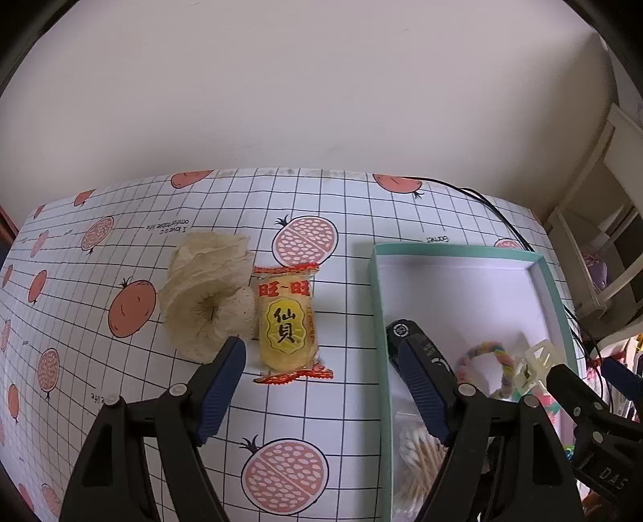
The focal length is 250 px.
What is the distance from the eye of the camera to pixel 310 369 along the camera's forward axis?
16.3 cm

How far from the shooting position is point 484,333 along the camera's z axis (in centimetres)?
19.1

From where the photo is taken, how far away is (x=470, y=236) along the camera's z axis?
0.256m

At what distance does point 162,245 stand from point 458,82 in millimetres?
411

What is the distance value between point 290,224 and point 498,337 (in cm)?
24.2

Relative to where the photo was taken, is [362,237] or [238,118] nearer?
[362,237]

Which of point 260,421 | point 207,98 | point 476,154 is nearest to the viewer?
point 260,421

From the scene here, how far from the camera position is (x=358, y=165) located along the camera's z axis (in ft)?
1.106

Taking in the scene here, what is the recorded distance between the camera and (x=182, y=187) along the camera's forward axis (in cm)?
28.8

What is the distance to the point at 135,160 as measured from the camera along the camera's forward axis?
12.28 inches

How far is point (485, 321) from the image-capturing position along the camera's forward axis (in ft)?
0.646

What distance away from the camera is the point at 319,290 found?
0.707 feet

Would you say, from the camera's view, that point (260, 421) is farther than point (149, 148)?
No

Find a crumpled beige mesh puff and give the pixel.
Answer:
[207,291]

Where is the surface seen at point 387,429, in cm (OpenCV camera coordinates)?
(4.5, 10.4, 13.8)

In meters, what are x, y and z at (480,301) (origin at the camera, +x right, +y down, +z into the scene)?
(0.159, 0.027, 0.208)

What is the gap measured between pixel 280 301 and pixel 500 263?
0.780 ft

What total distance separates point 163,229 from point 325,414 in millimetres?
265
